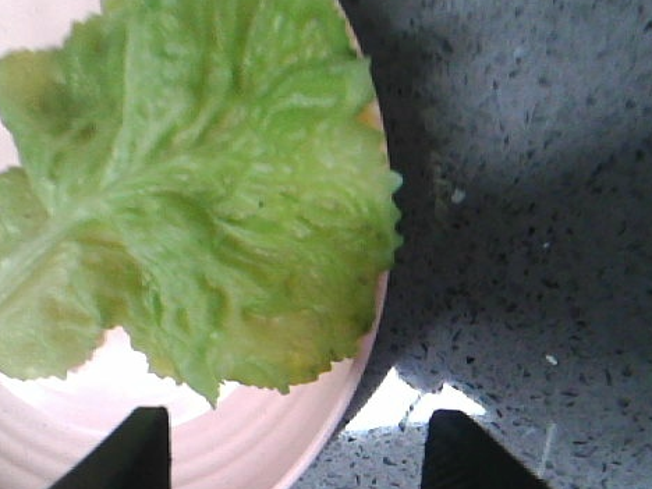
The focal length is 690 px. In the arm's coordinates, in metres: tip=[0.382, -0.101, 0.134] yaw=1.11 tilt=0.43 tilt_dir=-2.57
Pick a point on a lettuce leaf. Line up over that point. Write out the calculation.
Lettuce leaf: pixel (194, 202)
Where the gripper would land: (397, 359)
Gap right in the image ≈ -0.047 m
Gap up in the image ≈ 0.043 m
Image right, in the arm's axes = (cos(yaw), sin(yaw)) = (cos(1.11), sin(1.11)) = (0.445, 0.896)
Image up, in the arm's axes = (-sin(yaw), cos(yaw)) = (-0.896, 0.445)
Move = gap right × image right + gap up × image up = -0.047 × (0.445, 0.896) + 0.043 × (-0.896, 0.445) = (-0.059, -0.023) m
Goal = tip + move = (0.382, -0.101) + (-0.059, -0.023) = (0.323, -0.124) m
Length of the move = √((-0.059)² + (-0.023)²) = 0.063 m
Lined up before moving (within 0.02 m)? 0.063 ≥ 0.02, so no
